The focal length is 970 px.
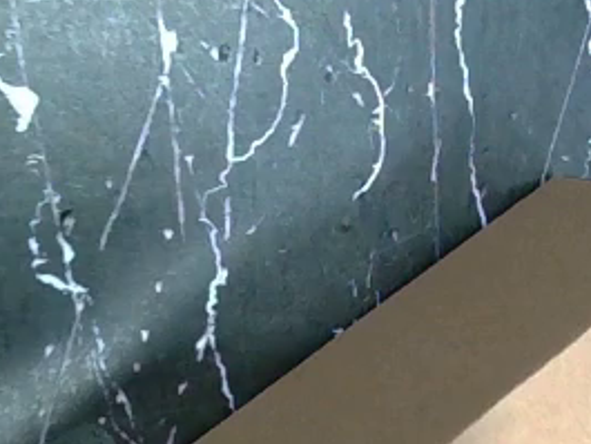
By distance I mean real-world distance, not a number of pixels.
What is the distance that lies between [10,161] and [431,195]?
0.095 meters

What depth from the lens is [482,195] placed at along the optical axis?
236 mm

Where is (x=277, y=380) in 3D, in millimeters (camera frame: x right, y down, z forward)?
(-4, 36, 219)

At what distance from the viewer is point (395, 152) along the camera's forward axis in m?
0.223

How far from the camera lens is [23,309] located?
19.3 cm

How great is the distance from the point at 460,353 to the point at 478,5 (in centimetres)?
8.5

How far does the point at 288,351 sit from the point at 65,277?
5.3cm

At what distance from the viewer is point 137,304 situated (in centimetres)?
20.3

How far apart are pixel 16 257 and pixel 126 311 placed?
0.024 meters

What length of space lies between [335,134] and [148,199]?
0.044 m

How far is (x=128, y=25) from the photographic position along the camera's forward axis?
7.64 inches

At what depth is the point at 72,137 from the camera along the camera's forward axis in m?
0.193

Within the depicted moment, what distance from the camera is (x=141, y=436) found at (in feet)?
0.680

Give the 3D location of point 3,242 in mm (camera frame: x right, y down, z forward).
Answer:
(-55, 4, 190)

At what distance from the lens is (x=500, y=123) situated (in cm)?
23.5

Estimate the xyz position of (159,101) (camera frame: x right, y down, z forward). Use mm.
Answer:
(-27, -23, 199)

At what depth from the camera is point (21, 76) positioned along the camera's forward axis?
0.187m
